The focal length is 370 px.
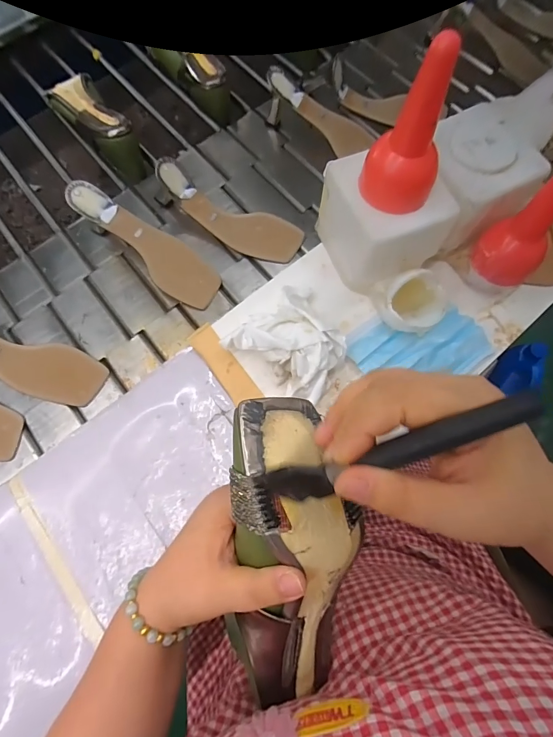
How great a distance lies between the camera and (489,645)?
0.690ft

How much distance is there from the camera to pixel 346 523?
0.778 ft

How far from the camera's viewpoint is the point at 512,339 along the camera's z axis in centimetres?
43.8

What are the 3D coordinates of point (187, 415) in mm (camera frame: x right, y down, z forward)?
(-102, 54, 422)

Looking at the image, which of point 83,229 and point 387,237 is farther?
point 83,229

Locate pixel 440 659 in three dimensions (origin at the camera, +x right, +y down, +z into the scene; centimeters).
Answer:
(9.4, 16.7, 21.0)

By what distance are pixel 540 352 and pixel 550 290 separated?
53.0cm

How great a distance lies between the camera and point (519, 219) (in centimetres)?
37.9

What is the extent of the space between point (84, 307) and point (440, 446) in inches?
20.42

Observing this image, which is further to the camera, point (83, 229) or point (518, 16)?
point (518, 16)

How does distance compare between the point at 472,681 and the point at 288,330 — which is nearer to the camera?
the point at 472,681

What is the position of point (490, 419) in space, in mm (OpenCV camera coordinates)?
(86, 21, 147)

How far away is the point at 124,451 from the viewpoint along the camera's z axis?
1.364 feet

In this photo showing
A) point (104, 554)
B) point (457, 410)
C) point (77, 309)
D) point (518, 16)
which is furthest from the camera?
point (518, 16)

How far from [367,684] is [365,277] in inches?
14.27

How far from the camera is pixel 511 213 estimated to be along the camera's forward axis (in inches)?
15.46

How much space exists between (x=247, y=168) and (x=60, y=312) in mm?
379

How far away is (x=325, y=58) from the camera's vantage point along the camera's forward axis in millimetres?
655

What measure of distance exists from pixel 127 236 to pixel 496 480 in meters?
0.518

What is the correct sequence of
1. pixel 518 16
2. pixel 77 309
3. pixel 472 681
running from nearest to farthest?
pixel 472 681 < pixel 77 309 < pixel 518 16

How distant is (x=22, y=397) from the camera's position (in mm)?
478

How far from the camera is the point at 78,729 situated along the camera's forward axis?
0.232m

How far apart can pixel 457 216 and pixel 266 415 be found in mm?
305
